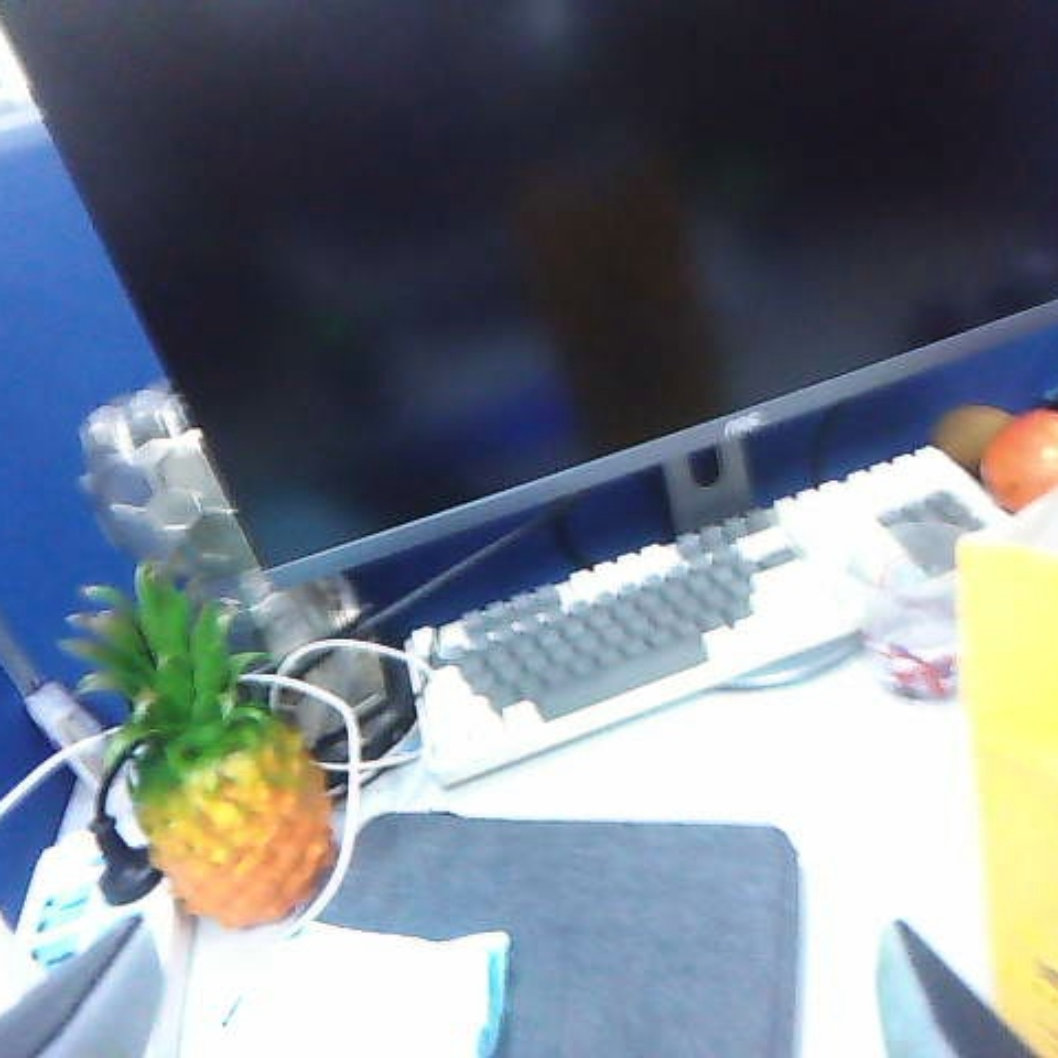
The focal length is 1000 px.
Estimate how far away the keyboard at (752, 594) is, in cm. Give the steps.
Real size ≈ 43.0 cm
Edge pixels: (419, 713), (994, 508)
Apparent size = sqrt((994 - 419)^2 + (713 - 508)^2) = 610 px
Depth = focal length * real size / apparent size = 1000 * 43.0 / 610 = 70.5 cm
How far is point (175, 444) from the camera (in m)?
0.610
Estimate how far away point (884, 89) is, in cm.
57.4
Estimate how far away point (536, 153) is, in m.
0.536
